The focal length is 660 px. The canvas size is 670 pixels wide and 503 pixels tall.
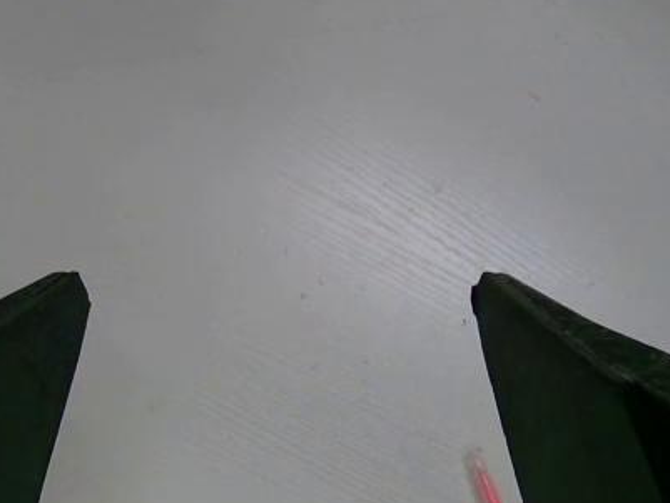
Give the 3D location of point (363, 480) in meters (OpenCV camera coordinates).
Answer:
(0.015, 0.124, 0.363)

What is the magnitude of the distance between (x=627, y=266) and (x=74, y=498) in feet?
1.14

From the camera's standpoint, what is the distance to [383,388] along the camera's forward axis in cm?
36.9

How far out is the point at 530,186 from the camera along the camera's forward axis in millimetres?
403

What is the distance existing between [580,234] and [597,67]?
0.11 m

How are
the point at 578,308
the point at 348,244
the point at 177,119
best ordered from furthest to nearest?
the point at 578,308 > the point at 348,244 > the point at 177,119

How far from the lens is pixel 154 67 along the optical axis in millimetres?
341

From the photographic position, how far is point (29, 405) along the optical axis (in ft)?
0.39

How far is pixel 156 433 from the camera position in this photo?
0.33 meters

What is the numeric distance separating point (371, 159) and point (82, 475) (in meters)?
0.23

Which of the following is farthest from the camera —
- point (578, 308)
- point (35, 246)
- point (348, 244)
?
point (578, 308)

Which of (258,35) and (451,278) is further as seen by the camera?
(451,278)

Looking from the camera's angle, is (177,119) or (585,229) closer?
(177,119)

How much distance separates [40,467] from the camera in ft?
0.41

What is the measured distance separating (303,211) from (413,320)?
3.47 inches

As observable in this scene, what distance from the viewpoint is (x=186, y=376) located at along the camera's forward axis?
33.8 cm

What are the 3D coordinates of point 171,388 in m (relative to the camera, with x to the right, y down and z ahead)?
(-0.084, 0.070, 0.336)

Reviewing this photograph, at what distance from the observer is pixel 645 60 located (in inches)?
17.06

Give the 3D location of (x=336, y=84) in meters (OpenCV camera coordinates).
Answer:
(0.001, -0.096, 0.370)

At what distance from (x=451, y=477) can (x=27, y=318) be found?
31.0 cm

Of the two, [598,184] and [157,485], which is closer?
[157,485]

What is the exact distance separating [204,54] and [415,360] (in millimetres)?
206

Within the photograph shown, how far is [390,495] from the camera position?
0.37m
